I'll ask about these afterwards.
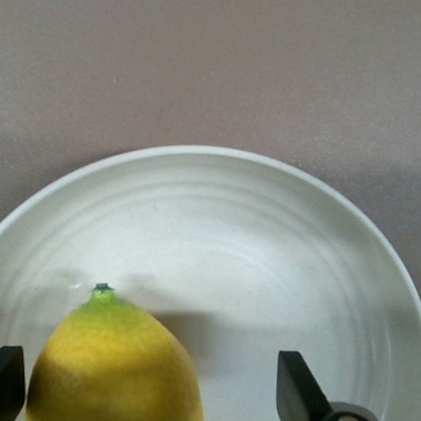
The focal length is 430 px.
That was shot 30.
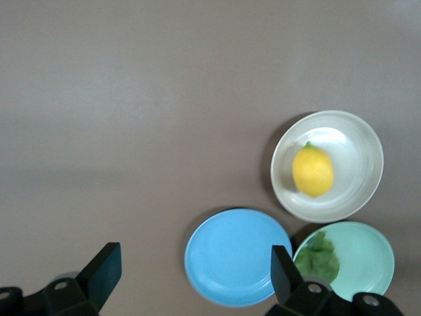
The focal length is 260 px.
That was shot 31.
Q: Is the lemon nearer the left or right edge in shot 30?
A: left
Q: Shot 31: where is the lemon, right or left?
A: right
